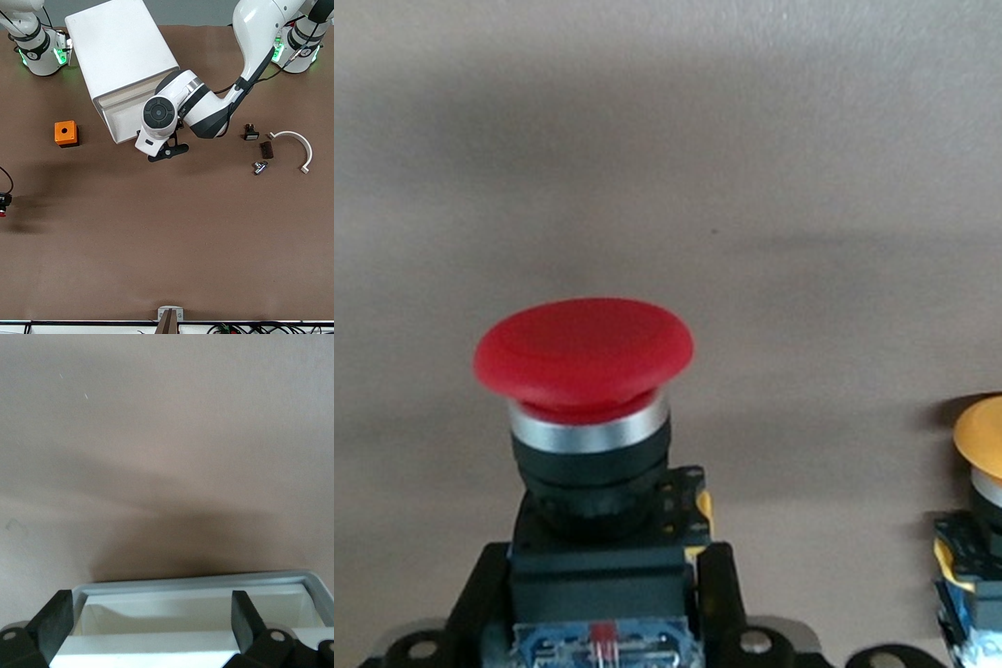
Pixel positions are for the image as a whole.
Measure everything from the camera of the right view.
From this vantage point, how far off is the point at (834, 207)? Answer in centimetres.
18.8 cm
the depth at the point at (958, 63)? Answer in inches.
6.9 in
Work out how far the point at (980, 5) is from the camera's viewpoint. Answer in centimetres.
17.0 cm
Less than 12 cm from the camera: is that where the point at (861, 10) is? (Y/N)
N
